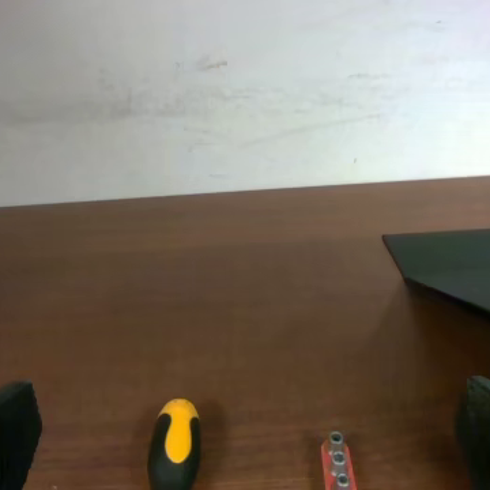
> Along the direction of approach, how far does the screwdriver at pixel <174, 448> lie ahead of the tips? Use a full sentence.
The screwdriver at pixel <174, 448> lies ahead of the gripper tips, along the gripper axis, by 0.099m.
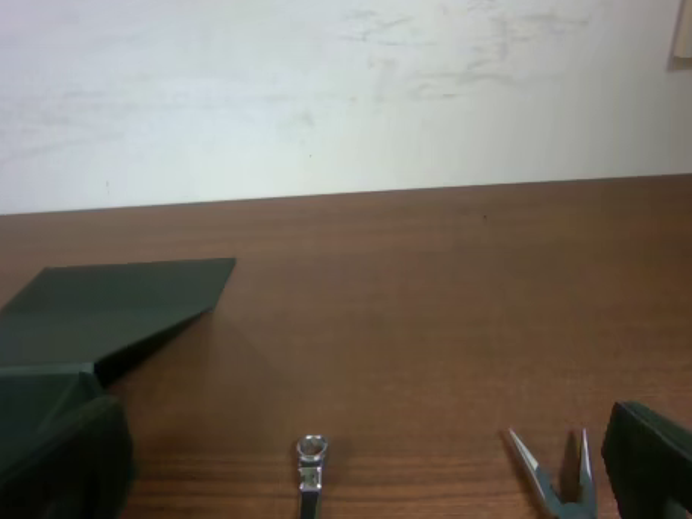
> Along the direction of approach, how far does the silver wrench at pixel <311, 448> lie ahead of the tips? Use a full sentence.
The silver wrench at pixel <311, 448> lies ahead of the gripper tips, along the gripper axis, by 0.145m.
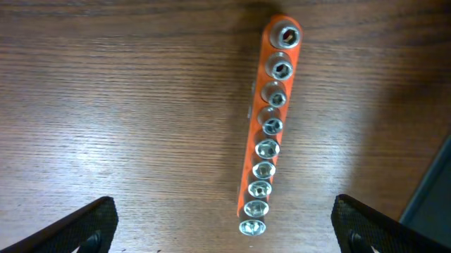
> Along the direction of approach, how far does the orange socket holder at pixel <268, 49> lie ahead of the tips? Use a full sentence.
The orange socket holder at pixel <268, 49> lies ahead of the gripper tips, along the gripper axis, by 0.030m.
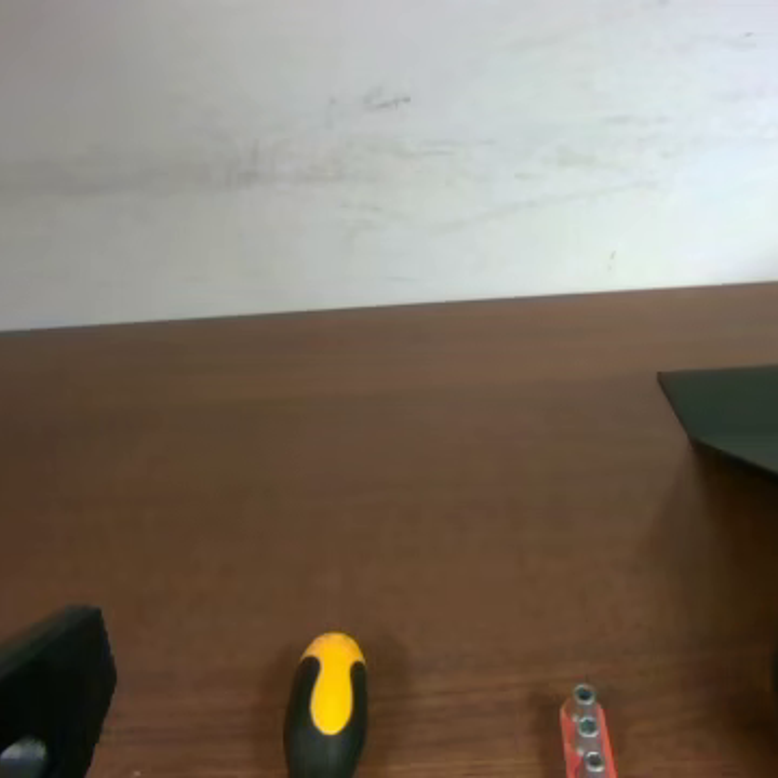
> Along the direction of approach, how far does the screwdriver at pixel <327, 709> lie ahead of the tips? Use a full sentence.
The screwdriver at pixel <327, 709> lies ahead of the gripper tips, along the gripper axis, by 0.100m.
